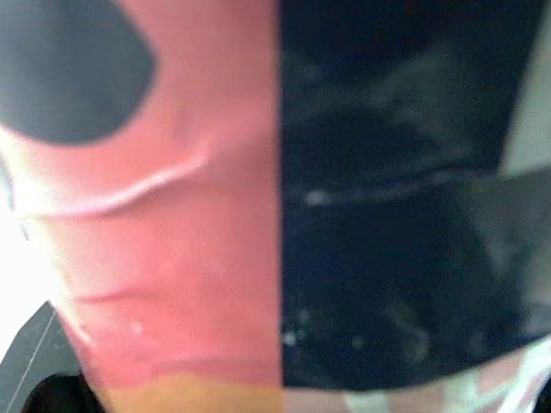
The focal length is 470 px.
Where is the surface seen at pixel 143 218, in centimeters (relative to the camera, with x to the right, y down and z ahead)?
(-1.3, 0.1, 4.8)

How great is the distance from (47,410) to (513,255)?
0.06 m

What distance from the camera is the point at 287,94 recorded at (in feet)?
0.13

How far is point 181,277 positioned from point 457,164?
0.03 m

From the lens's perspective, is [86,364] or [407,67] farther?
[86,364]

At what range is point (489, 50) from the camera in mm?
40

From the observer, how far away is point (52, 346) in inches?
2.52

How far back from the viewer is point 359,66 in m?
0.04

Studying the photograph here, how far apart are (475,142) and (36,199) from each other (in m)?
0.05

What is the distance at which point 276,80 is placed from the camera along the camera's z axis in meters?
0.04

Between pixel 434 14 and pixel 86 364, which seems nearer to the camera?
pixel 434 14

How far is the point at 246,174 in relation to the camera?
44 millimetres

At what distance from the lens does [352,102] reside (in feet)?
0.13

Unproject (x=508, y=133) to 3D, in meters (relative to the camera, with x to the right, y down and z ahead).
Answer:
(0.023, -0.007, 0.045)

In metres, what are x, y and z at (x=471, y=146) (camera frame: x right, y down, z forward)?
(0.019, -0.006, 0.044)

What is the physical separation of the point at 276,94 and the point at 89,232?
26 millimetres

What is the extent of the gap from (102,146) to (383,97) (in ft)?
0.09

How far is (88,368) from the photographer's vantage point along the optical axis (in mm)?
61

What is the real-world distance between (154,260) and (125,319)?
0.01 meters

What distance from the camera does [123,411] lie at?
2.42 inches

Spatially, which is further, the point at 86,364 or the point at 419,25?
the point at 86,364
